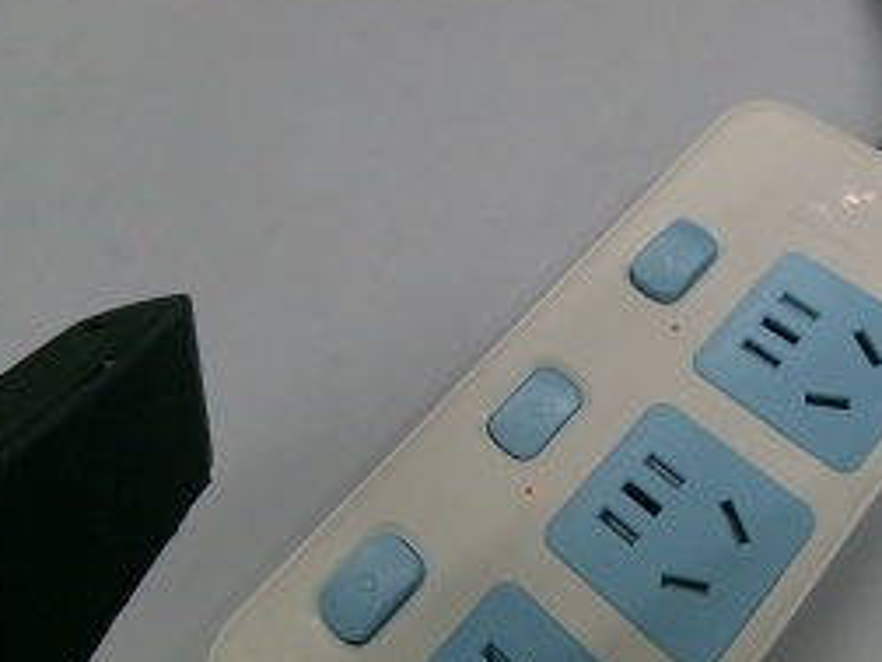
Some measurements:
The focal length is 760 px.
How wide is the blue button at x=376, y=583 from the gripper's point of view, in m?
approximately 0.01 metres
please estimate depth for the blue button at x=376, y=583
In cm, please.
approximately 13 centimetres
